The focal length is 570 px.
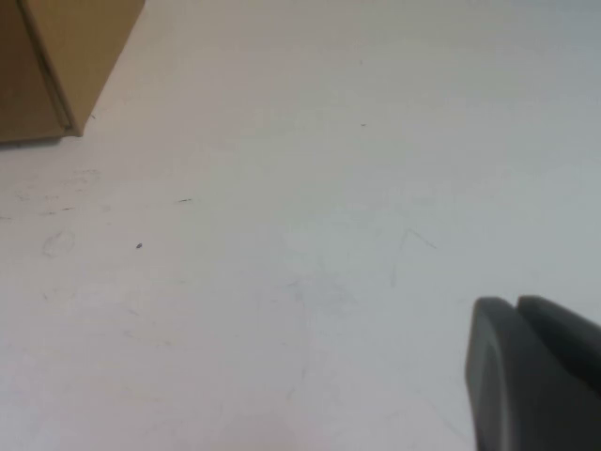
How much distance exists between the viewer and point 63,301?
31.4cm

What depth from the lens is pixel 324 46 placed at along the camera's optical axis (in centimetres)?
54.6

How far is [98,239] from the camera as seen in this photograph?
0.352 metres

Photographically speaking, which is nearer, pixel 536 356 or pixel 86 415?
pixel 536 356

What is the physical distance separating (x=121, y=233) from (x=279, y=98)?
19.0cm

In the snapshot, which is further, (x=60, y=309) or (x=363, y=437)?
(x=60, y=309)

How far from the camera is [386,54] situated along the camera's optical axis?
524 mm

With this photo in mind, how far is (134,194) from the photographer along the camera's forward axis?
0.384m

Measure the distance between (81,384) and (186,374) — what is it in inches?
1.97

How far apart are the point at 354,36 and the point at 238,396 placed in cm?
41.1

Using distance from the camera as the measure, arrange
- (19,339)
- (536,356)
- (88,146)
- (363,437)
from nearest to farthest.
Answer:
(536,356) → (363,437) → (19,339) → (88,146)

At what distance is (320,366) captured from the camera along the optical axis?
271 millimetres

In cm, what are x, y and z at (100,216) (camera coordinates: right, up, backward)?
(-12.4, 1.0, -36.9)

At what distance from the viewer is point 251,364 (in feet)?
0.901

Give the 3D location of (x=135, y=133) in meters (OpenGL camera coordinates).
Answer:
(-0.122, 0.077, -0.444)

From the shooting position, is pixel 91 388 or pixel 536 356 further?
pixel 91 388

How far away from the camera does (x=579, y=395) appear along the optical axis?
0.077 meters

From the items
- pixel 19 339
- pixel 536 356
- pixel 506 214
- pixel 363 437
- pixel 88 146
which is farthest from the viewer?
pixel 88 146

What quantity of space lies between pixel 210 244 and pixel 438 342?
0.144 m

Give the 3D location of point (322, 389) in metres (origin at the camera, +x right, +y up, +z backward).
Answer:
(0.014, -0.073, -0.262)

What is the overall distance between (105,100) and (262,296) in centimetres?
27.6

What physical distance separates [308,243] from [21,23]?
9.16 inches

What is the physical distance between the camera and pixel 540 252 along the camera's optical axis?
31.9 centimetres
